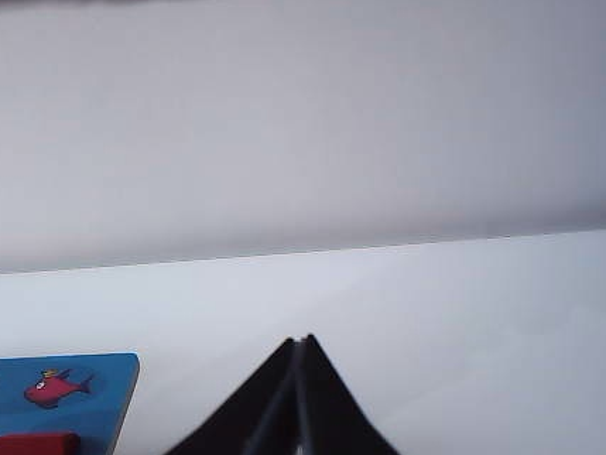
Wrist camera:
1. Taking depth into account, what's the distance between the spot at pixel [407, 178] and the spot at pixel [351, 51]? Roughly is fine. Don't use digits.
Twelve centimetres.
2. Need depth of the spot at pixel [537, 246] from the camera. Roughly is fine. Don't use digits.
Fifty-five centimetres.
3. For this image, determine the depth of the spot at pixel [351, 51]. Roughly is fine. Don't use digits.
Fifty-five centimetres.
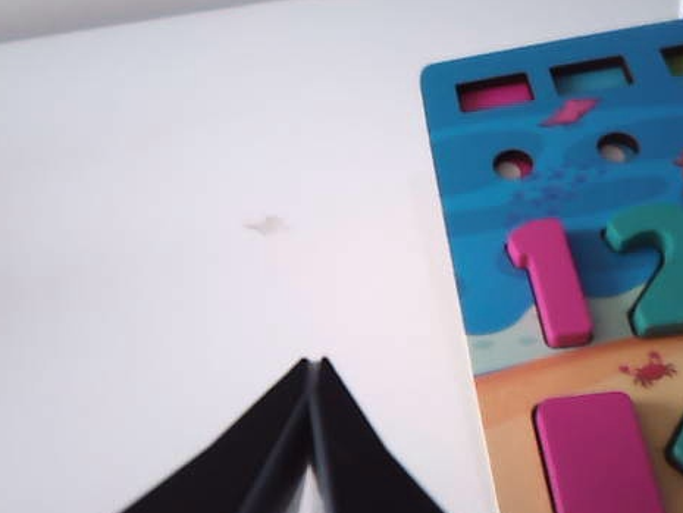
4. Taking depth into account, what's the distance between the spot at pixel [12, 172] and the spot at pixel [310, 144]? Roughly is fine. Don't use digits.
Eighteen centimetres.
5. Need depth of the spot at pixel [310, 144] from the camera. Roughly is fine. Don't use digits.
Thirty-seven centimetres.
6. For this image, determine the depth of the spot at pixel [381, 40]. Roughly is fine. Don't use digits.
Forty-six centimetres.
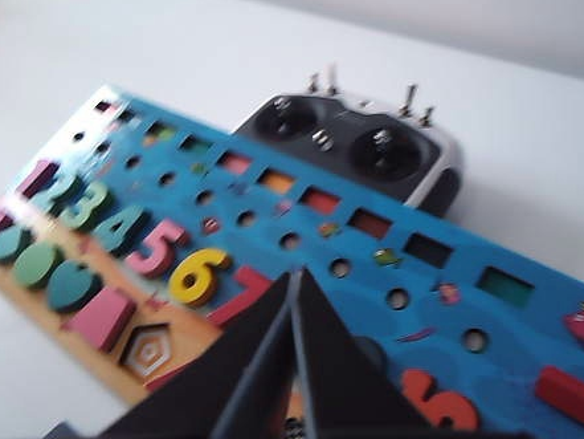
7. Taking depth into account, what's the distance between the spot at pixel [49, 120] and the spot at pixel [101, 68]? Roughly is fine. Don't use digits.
Ten centimetres.
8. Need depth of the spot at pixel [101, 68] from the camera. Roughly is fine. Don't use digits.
Seventy centimetres.
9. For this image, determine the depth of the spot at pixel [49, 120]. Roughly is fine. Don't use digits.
Sixty-four centimetres.
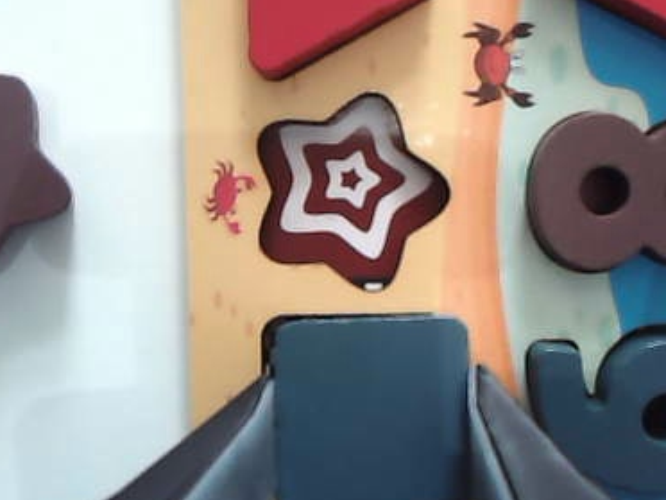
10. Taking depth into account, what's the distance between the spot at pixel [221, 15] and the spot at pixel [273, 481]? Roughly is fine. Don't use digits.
Eight centimetres.
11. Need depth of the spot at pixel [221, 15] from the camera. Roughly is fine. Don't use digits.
Fifteen centimetres.
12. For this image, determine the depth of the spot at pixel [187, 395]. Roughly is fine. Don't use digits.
Sixteen centimetres.
